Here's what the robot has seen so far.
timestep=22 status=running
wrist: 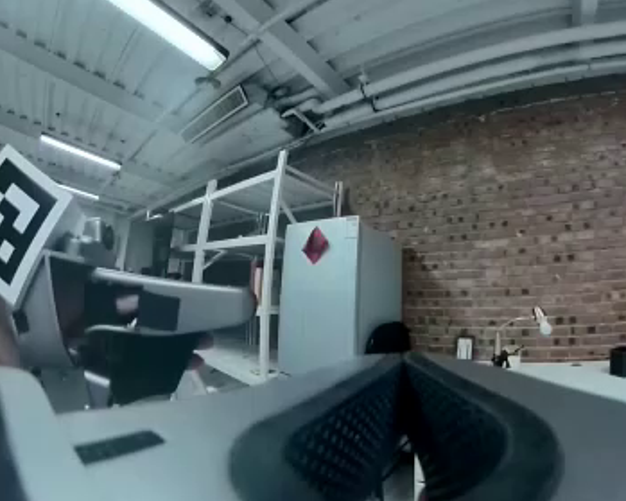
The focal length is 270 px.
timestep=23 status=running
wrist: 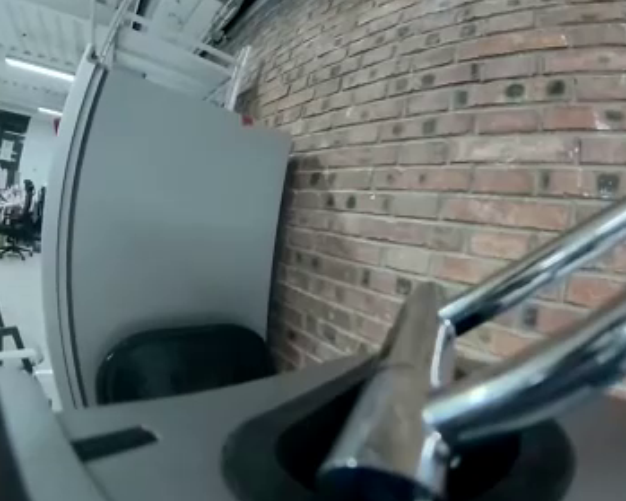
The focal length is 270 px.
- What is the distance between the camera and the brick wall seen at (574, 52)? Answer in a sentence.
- The depth is 0.8 feet.
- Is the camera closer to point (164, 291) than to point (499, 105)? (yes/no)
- no
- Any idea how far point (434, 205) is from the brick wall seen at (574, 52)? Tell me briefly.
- Estimated: 1.3 feet.
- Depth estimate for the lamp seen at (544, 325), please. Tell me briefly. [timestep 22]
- Around 2.8 feet.
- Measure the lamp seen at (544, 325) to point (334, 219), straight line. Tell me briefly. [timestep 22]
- roughly 3.6 feet
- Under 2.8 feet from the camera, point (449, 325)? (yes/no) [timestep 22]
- no
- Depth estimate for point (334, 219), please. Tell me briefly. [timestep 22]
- About 4.5 feet.
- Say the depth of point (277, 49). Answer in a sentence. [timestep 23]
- It's roughly 3.6 feet from the lens.
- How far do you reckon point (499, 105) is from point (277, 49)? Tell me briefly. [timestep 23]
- Somewhere around 3.6 feet.
